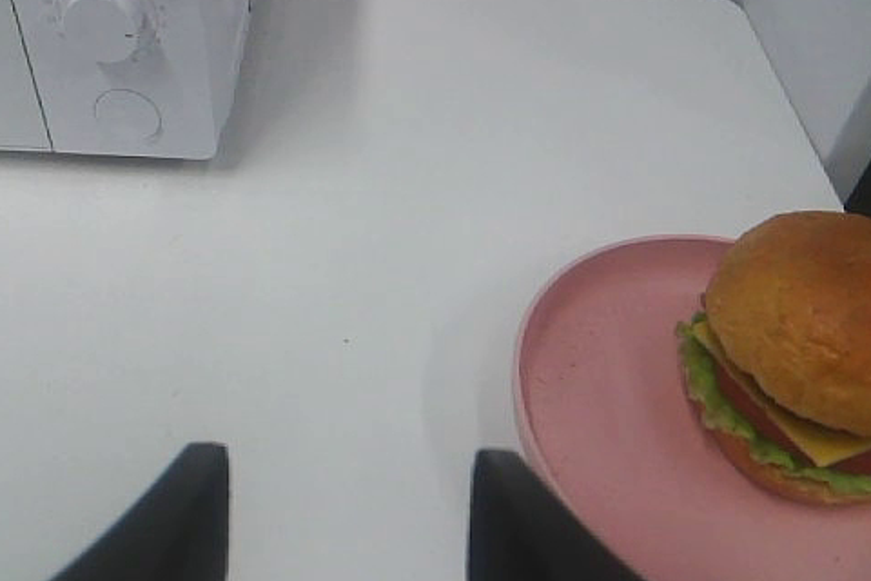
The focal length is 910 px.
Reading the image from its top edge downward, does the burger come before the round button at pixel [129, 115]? No
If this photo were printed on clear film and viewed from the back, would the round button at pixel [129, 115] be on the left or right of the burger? Right
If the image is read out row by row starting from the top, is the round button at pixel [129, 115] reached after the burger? No
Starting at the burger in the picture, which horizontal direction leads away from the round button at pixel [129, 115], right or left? Right
